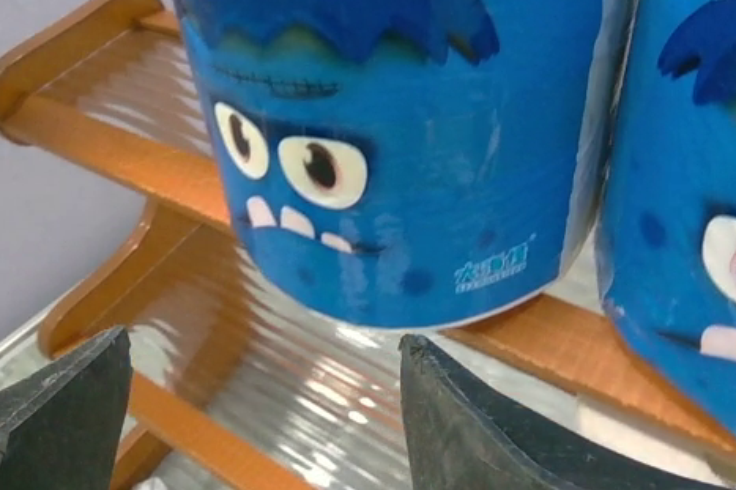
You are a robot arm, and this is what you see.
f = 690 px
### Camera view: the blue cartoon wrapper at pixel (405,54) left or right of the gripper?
right

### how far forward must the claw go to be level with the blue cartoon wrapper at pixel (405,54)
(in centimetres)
3.2 cm

